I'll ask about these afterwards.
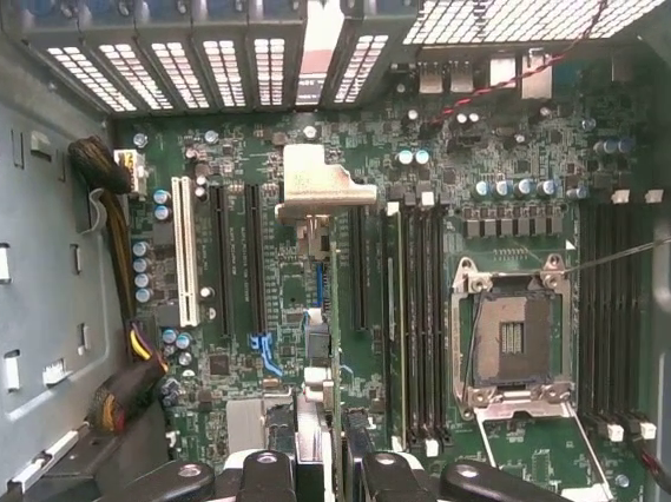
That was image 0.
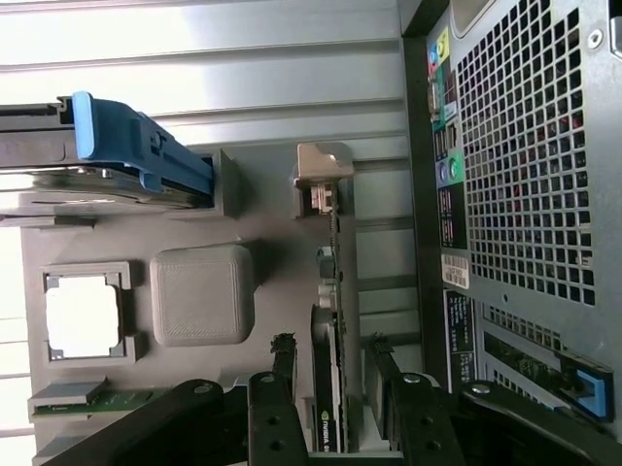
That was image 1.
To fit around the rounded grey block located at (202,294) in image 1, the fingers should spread 0.03 m.
